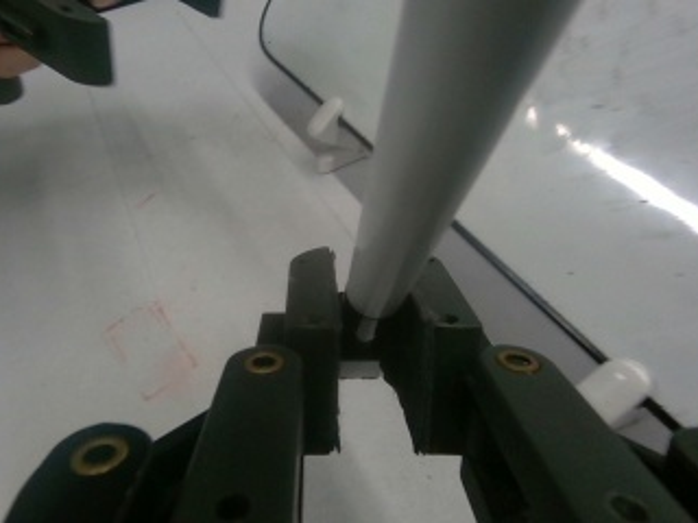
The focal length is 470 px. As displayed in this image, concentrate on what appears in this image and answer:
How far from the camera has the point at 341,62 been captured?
0.798 feet

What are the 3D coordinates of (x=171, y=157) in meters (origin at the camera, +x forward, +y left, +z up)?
(0.280, 0.108, 0.063)

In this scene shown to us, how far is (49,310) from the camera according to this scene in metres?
0.21

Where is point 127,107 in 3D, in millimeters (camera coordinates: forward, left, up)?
(320, 155, 107)

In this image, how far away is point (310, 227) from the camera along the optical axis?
0.23 m

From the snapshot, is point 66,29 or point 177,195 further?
point 177,195

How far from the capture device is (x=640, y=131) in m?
0.15

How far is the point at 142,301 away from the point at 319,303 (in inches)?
6.23

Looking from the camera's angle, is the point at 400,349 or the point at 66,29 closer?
the point at 400,349

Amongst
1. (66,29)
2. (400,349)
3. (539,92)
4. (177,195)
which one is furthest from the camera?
(177,195)

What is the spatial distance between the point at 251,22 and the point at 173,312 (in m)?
0.28

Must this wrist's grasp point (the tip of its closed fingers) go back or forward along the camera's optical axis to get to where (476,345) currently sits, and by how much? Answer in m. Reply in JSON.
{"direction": "back", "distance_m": 0.037}

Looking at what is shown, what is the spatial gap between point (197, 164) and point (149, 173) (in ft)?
0.10

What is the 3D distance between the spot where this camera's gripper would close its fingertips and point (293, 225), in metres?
0.13

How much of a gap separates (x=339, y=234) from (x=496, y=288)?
0.08m

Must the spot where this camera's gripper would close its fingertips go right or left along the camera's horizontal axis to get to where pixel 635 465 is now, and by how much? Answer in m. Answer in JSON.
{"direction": "right", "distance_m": 0.030}

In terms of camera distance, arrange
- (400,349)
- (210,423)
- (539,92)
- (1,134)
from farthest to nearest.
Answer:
(1,134) > (539,92) > (400,349) > (210,423)

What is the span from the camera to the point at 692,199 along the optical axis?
5.48 inches

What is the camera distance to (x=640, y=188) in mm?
148

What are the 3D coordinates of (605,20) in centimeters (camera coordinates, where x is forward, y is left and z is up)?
(16.4, -8.6, 8.1)

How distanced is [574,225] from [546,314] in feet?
0.10

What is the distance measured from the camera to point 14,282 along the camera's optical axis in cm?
22.6

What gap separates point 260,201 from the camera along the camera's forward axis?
248 mm

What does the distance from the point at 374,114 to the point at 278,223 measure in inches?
2.76

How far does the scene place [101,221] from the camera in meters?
0.25

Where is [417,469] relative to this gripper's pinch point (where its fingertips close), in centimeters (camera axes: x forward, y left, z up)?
(4.5, -2.1, -6.0)

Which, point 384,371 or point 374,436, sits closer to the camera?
point 384,371
